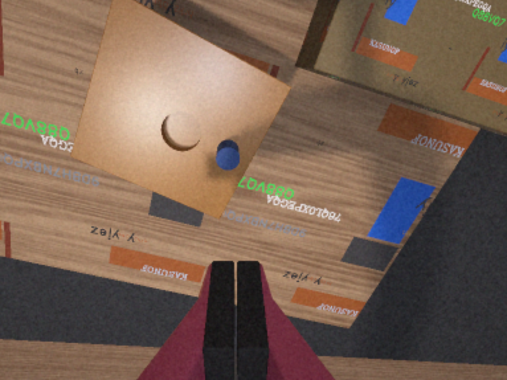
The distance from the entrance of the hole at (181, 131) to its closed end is 7 millimeters.
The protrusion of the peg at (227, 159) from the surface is 16 millimeters.
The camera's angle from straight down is 25°.
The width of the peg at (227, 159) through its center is 12 millimeters.
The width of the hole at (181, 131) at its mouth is 22 millimeters.
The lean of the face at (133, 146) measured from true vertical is 90°.
